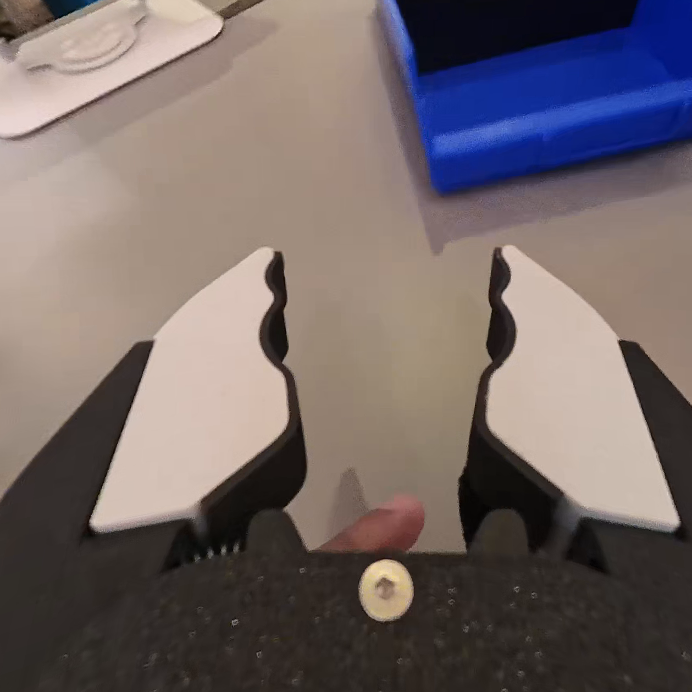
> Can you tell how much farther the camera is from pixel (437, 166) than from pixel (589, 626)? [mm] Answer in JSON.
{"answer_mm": 183}
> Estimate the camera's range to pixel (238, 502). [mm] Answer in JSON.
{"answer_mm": 71}
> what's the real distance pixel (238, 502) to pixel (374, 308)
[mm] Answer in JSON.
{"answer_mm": 185}
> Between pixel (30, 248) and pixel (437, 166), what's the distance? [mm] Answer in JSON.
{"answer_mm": 287}
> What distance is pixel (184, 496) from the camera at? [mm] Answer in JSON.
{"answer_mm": 69}
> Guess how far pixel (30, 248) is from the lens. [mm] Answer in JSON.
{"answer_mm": 328}
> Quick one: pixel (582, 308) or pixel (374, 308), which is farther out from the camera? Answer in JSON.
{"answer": "pixel (374, 308)"}
